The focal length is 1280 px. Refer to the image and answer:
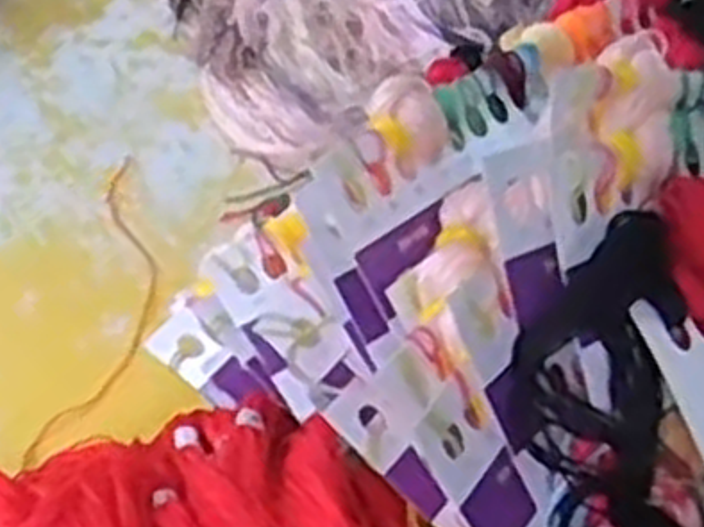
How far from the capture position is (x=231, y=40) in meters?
0.729

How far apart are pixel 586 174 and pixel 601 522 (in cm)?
10.8

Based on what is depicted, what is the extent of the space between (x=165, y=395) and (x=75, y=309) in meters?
0.084

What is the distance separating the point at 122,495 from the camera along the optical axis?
1.504 feet

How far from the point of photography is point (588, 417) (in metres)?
0.373

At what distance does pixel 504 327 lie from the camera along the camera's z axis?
38.3 cm

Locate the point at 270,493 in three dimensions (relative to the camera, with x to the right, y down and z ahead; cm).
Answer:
(-2.9, 8.3, 45.9)

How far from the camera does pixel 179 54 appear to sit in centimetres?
78.0

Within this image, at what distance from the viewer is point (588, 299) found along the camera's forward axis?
377mm

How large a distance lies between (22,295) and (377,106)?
0.894ft

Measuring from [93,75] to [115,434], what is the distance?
0.915 ft

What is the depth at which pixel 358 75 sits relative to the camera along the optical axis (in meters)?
0.721

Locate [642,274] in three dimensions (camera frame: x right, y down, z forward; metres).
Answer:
(0.088, 0.003, 0.383)

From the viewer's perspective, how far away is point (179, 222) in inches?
26.79

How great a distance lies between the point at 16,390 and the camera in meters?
0.595

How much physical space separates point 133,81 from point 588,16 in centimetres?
34.1

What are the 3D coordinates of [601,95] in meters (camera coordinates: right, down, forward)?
(0.078, -0.053, 0.403)
